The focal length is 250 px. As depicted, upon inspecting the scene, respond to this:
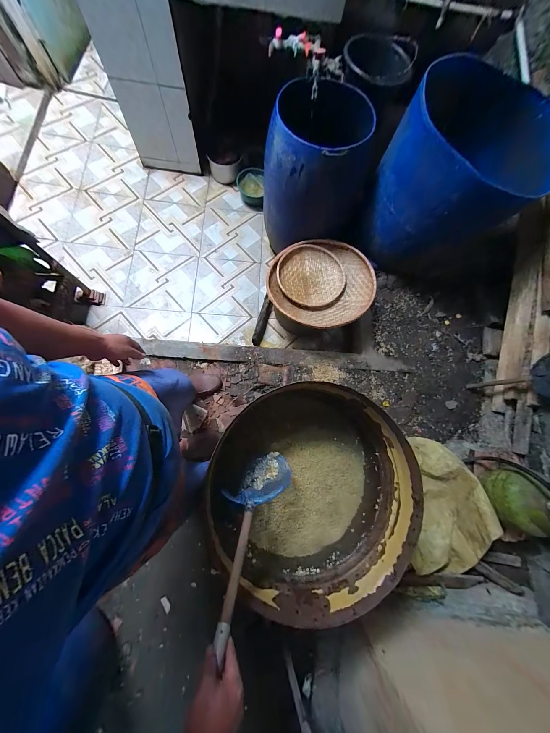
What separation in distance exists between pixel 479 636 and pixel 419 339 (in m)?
1.31

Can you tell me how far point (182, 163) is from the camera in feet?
5.64

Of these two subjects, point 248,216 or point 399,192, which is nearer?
point 399,192

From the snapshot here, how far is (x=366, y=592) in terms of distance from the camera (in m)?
0.65

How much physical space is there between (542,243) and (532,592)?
158.4 centimetres

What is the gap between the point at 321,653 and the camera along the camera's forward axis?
42.29 inches

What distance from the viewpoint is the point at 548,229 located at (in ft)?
3.76

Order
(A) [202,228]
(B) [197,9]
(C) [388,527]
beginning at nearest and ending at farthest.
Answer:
(C) [388,527] < (B) [197,9] < (A) [202,228]

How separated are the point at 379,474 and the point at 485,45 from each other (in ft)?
7.94

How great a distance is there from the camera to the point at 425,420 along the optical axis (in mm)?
1355

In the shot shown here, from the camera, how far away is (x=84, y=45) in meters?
1.64

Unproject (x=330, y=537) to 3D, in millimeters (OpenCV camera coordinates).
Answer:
(194, 604, 894)

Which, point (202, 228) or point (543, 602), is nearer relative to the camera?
point (543, 602)

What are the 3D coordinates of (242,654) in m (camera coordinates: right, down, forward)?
(-0.130, 1.164, 1.025)

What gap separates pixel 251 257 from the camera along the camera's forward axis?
1713 mm

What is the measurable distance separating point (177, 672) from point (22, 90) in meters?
3.28

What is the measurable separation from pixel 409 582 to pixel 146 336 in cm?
180.7

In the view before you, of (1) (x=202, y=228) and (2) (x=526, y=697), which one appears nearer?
(2) (x=526, y=697)

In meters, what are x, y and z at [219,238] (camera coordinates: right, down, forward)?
(-0.380, -0.884, 1.749)

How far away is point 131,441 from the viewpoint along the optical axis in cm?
31.0

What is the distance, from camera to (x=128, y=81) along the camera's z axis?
1318 millimetres

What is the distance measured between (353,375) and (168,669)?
149.5 cm

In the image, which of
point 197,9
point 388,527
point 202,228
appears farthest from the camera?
point 202,228
